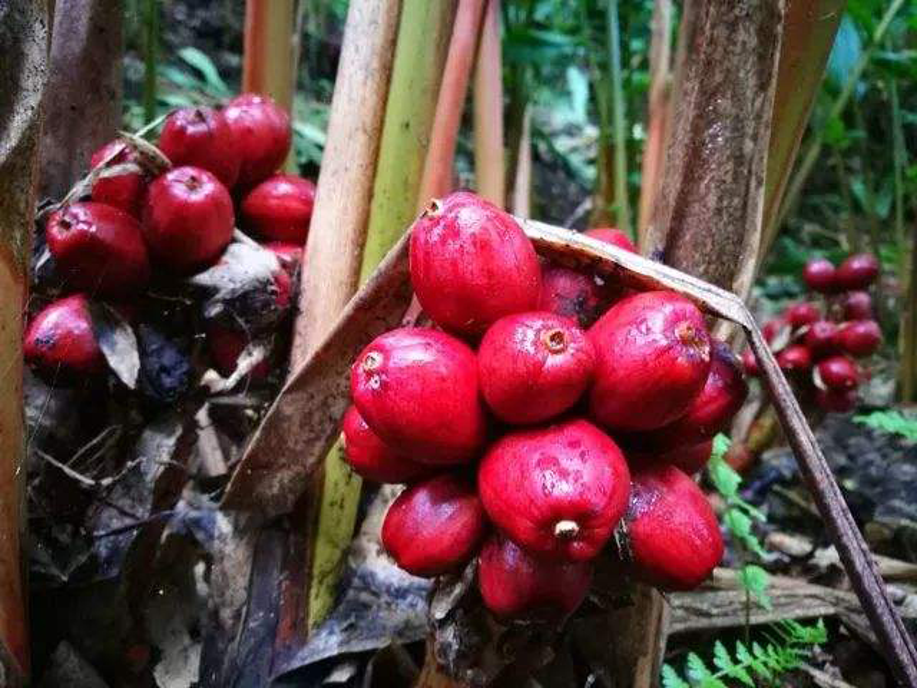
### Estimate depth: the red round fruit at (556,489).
It's roughly 219 millimetres from the lens.

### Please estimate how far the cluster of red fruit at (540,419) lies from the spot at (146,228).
About 121 millimetres apart.

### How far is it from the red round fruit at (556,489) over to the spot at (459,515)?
29 millimetres or so.

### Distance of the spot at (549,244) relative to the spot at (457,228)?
Roughly 25 millimetres in a straight line.

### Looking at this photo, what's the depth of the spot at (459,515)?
Somewhere near 242 millimetres.

